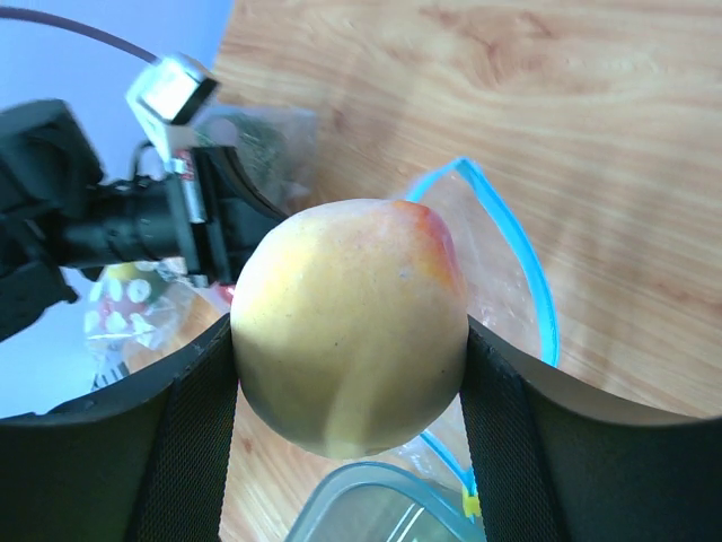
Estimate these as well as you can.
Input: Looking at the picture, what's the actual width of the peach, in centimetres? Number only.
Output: 6.5
